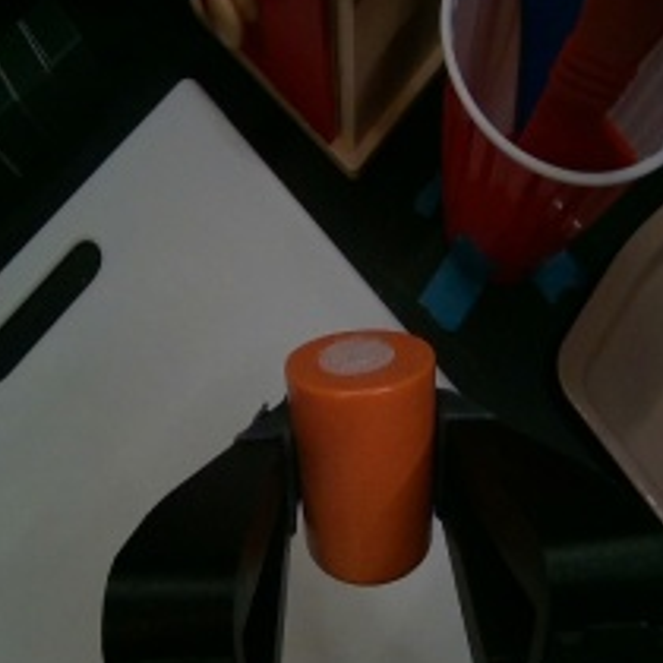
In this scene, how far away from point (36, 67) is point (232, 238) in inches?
5.36

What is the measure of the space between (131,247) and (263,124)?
0.10m

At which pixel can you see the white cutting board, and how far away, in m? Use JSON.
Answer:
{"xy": [121, 345], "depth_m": 0.255}

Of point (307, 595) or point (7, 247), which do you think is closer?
point (307, 595)

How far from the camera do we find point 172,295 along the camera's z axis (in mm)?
261

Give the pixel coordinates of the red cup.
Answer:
(497, 209)

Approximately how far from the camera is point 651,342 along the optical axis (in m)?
0.26

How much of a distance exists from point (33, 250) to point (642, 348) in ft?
1.08

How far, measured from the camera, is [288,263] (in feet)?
0.86

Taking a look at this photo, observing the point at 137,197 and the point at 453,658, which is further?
the point at 137,197

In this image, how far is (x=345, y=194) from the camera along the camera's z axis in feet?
0.95

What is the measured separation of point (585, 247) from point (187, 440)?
0.23 metres

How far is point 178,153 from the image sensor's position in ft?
0.93

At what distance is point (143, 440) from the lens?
241mm

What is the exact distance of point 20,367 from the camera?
255 millimetres

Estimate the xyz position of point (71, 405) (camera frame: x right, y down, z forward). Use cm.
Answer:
(-13.1, 2.8, 24.8)

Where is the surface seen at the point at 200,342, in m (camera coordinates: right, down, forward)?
(-0.067, 0.004, 0.253)

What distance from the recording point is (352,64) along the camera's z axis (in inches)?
8.64
